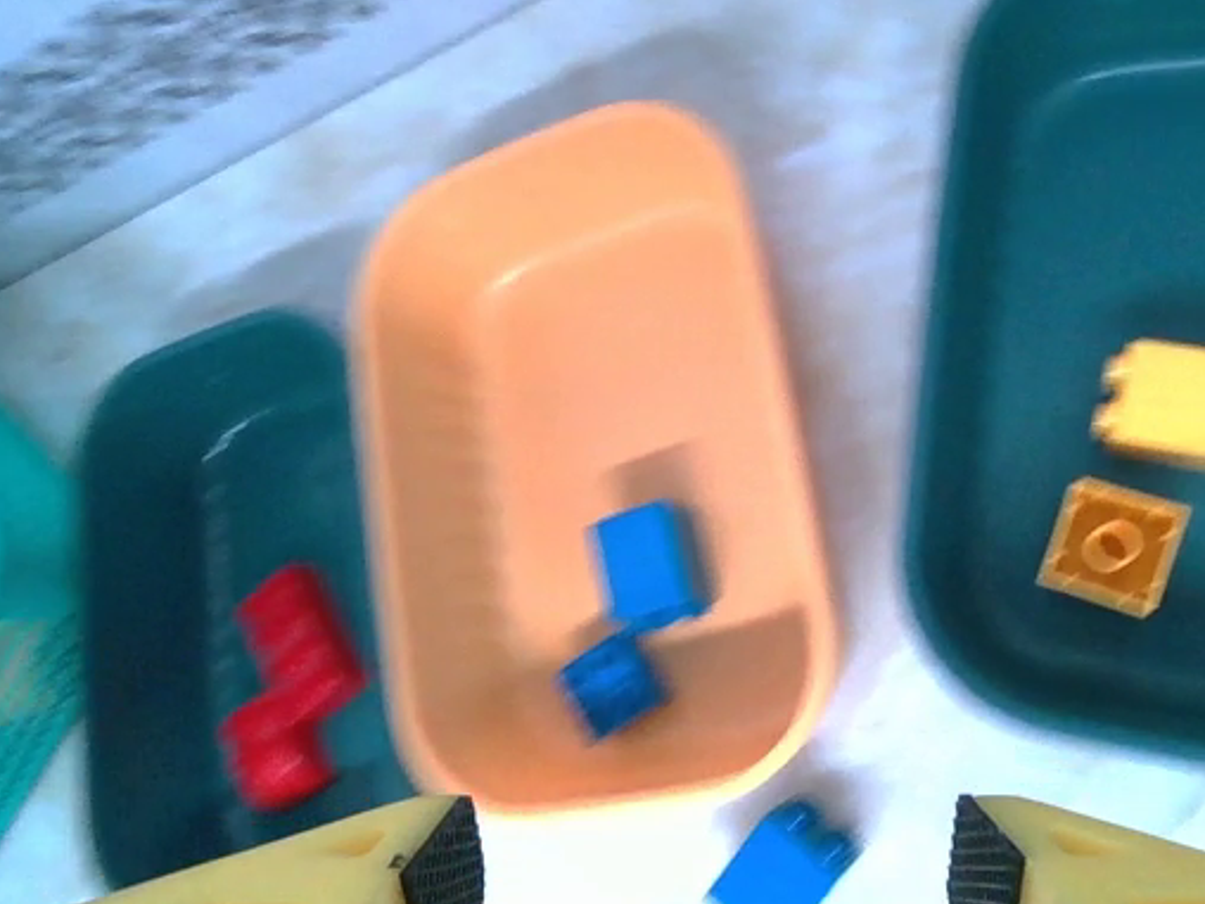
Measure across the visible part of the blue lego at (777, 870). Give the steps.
True size ≈ 3.0 cm
Opposite edges: (745, 845), (818, 902)
Size in the image = √((818 − 745)² + (902 − 845)²) = 93 px
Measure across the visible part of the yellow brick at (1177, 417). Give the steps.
True size ≈ 3.6 cm
Opposite edges: (1169, 460), (1192, 344)
Size in the image = √((1192 − 1169)² + (460 − 344)²) = 118 px
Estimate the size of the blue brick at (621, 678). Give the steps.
True size ≈ 3.4 cm
Opposite edges: (576, 708), (648, 662)
Size in the image = √((648 − 576)² + (708 − 662)²) = 85 px
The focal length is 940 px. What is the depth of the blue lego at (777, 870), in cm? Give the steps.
Distance from the camera = focal length × true size ÷ size in the image = 940 × 3.0 ÷ 93 = 30.3 cm
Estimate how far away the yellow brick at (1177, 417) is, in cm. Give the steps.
Distance from the camera = focal length × true size ÷ size in the image = 940 × 3.6 ÷ 118 = 28.7 cm
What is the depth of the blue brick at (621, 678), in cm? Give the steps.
Distance from the camera = focal length × true size ÷ size in the image = 940 × 3.4 ÷ 85 = 37.6 cm
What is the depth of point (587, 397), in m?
0.40
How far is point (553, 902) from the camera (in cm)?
37.5
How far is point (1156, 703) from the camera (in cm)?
29.7
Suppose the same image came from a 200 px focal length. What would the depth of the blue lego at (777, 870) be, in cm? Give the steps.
Distance from the camera = focal length × true size ÷ size in the image = 200 × 3.0 ÷ 93 = 6.5 cm
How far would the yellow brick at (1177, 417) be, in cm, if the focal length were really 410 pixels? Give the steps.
Distance from the camera = focal length × true size ÷ size in the image = 410 × 3.6 ÷ 118 = 12.5 cm
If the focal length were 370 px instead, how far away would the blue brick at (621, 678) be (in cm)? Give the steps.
Distance from the camera = focal length × true size ÷ size in the image = 370 × 3.4 ÷ 85 = 14.8 cm
